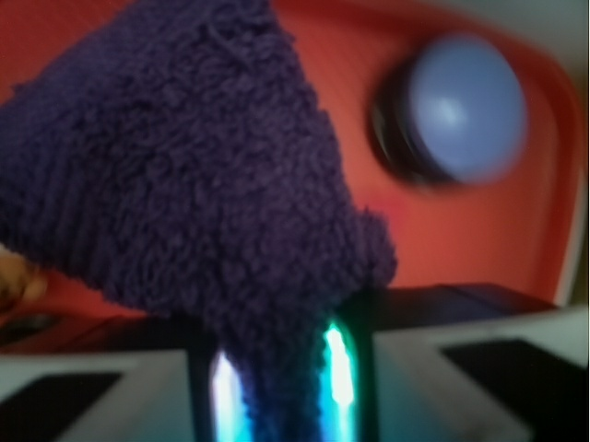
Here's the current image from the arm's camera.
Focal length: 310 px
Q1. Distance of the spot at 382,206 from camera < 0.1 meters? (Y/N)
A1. N

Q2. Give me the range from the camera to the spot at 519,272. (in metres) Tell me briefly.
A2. Looks like 0.199 meters.

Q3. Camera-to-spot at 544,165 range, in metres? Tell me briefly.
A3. 0.190 meters or so.

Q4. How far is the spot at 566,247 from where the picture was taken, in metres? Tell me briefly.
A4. Maybe 0.190 meters.

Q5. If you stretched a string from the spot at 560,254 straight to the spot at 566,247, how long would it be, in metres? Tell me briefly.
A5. It's about 0.006 meters.

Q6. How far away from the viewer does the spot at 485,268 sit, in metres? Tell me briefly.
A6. Depth: 0.192 meters.

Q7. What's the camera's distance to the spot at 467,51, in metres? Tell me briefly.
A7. Depth: 0.136 meters.

